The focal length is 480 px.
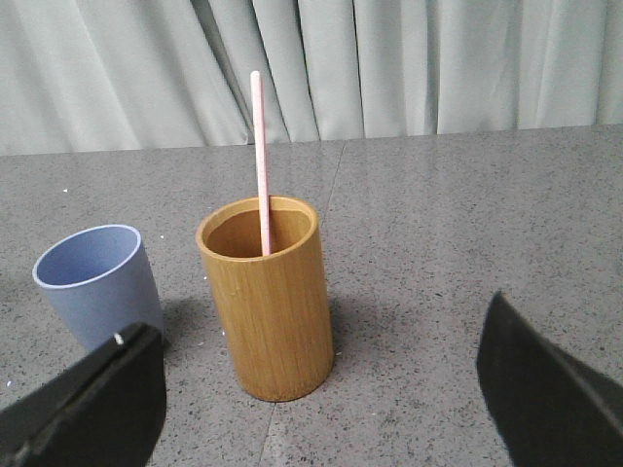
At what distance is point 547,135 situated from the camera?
0.674m

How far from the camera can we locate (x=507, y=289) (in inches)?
16.75

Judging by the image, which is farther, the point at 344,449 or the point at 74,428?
the point at 344,449

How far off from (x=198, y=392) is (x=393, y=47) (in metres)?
0.528

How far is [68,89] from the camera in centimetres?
79.8

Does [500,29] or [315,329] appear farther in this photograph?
[500,29]

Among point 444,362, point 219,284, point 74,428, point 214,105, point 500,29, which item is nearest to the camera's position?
point 74,428

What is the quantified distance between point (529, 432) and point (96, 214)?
644 millimetres

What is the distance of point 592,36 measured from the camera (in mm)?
619

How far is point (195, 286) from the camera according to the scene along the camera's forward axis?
487mm

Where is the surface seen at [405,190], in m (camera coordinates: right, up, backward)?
(0.121, 0.040, -0.596)

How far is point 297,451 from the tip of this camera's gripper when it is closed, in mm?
238

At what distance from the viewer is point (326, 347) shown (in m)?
0.358

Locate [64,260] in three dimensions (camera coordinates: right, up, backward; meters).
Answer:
(-0.193, -0.030, -0.383)

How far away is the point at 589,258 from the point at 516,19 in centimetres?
35.6

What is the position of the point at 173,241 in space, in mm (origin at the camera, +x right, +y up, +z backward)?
(-158, -23, -565)

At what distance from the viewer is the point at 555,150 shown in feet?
2.082

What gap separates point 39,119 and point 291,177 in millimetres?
483

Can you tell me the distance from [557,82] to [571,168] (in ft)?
0.469

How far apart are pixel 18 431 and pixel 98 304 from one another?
0.297 meters

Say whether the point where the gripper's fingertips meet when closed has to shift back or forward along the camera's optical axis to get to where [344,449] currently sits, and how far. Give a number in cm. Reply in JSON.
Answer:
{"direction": "forward", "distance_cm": 20.2}

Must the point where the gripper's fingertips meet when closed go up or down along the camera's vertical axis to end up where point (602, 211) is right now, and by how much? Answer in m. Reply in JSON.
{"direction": "up", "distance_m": 0.043}

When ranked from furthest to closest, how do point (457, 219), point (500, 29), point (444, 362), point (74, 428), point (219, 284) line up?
point (500, 29) → point (457, 219) → point (444, 362) → point (219, 284) → point (74, 428)

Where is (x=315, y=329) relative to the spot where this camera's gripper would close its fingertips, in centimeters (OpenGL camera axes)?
(0.2, -4.3, -22.0)

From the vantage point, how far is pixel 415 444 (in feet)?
1.036

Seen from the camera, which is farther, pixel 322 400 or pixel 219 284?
pixel 322 400

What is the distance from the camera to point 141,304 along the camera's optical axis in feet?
1.221
